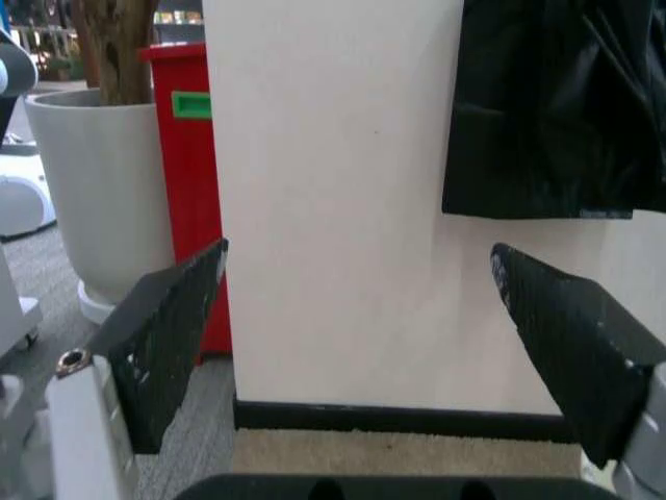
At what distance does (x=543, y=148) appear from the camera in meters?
0.509

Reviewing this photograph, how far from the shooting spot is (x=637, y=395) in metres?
0.076

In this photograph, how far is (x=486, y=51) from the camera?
1.565 feet

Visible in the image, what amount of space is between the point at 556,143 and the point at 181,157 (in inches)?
27.70

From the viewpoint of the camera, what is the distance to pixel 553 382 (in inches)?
3.97

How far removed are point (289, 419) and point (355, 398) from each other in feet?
0.495

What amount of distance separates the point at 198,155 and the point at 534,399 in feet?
2.711

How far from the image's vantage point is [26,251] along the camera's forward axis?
1355mm

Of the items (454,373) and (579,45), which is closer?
(579,45)

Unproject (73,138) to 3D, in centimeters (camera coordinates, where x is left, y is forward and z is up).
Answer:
(57.4, 73.9, 19.4)

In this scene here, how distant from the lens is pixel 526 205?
0.538 meters

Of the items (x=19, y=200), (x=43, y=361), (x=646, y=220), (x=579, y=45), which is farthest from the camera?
(x=19, y=200)

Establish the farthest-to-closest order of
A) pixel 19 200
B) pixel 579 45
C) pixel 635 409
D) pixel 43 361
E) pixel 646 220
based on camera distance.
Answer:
pixel 19 200 → pixel 43 361 → pixel 646 220 → pixel 579 45 → pixel 635 409

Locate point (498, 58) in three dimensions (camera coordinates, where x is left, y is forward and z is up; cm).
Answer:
(-24.1, 47.8, 20.9)

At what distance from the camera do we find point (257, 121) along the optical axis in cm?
56.2

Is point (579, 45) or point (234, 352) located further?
point (234, 352)

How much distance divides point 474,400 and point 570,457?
0.222m

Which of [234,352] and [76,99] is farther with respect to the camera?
[76,99]

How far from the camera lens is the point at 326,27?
0.513 m

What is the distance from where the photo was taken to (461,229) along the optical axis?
0.607m

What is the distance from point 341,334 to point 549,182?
416mm

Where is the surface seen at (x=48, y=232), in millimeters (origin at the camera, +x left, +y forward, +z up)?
(1273, 1494, 71)

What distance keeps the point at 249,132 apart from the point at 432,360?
0.492 meters
